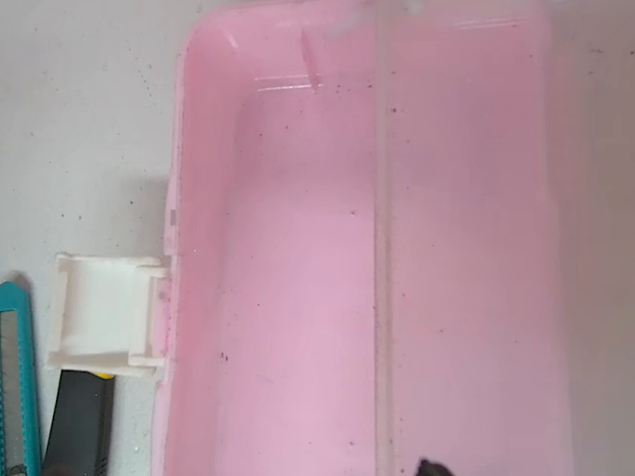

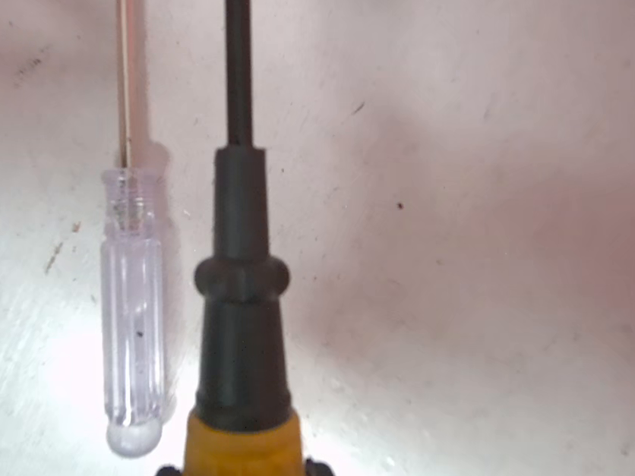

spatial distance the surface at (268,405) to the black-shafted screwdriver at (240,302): 1.6 centimetres
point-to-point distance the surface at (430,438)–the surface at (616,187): 8.0 centimetres
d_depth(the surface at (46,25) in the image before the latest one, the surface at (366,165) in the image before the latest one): 4.2 centimetres
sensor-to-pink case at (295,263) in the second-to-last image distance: 27.9 centimetres
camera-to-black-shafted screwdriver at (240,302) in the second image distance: 8.1 centimetres
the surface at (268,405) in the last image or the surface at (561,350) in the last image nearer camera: the surface at (268,405) in the last image
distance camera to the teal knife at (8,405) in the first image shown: 28.2 centimetres
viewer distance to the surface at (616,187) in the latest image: 14.8 centimetres
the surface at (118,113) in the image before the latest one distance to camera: 30.7 centimetres
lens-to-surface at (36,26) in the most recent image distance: 13.6 centimetres
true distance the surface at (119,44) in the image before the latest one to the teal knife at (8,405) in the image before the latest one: 22.1 centimetres
